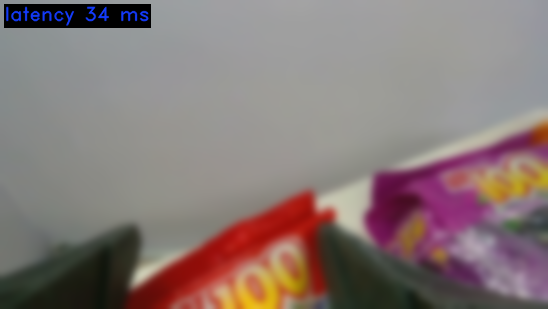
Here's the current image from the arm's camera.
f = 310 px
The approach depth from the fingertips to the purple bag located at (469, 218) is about 7mm.
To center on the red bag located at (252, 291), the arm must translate right.
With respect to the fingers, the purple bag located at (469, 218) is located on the right.
